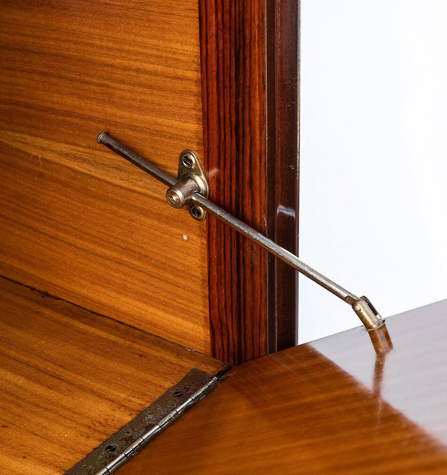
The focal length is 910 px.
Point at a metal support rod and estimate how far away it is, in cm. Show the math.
Pixel: (254, 234)
Endpoints: (100, 134), (382, 322)
Span in the image = sqrt((382 - 100)**2 + (322 - 134)**2) = 339 px
Physical span ~ 23.0 cm
Depth = focal length * physical span / span in the image = 910 * 23.0 / 339 = 61.7 cm
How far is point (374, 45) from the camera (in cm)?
78.7
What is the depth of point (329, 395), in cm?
56.8
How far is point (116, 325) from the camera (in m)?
0.777
